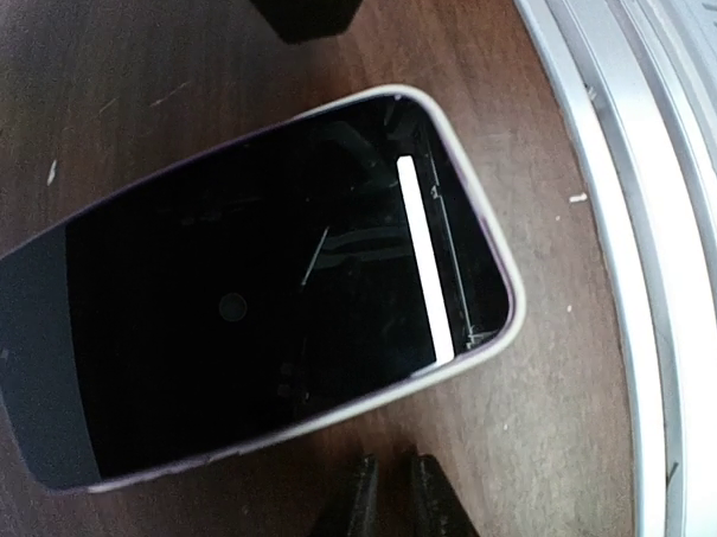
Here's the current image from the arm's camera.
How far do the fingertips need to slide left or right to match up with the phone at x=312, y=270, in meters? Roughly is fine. 0.02m left.
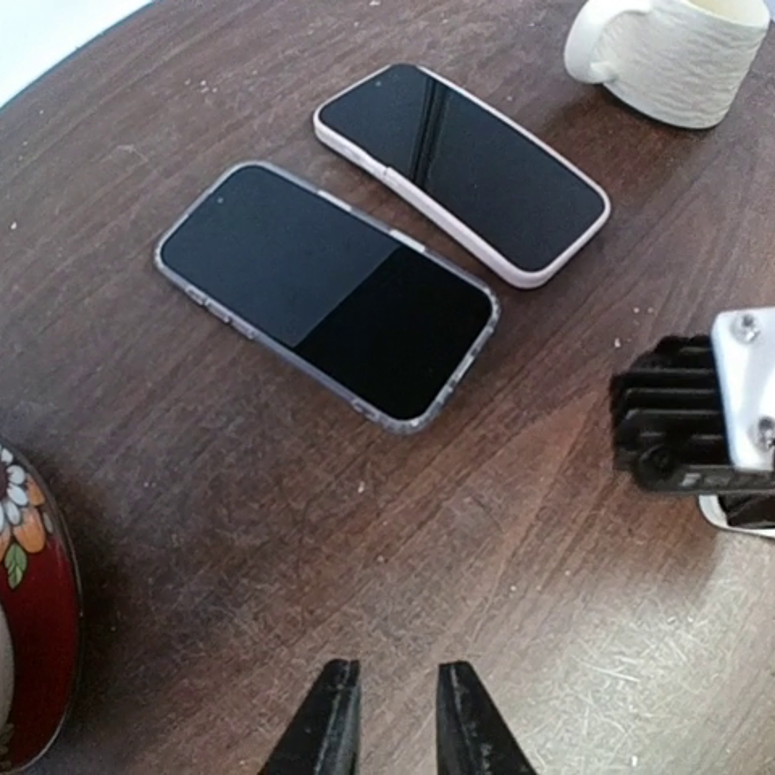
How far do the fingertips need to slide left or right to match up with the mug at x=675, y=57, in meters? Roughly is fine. 0.15m right.
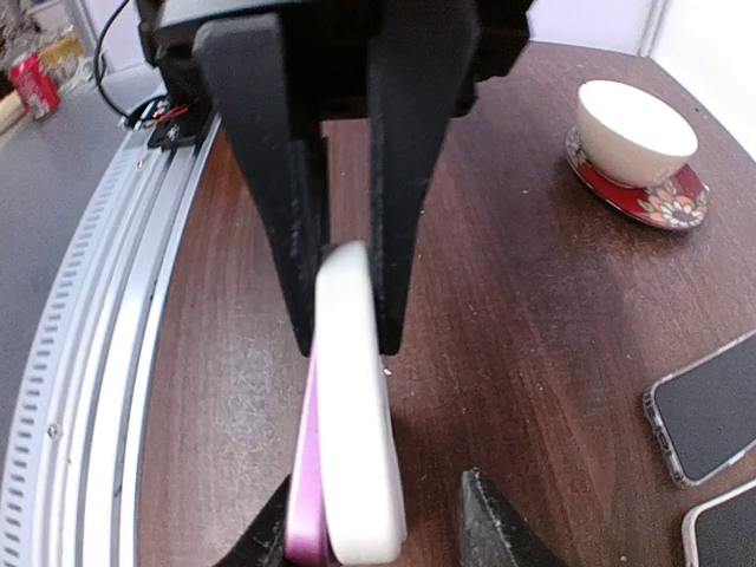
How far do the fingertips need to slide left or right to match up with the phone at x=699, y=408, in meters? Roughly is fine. 0.20m right.
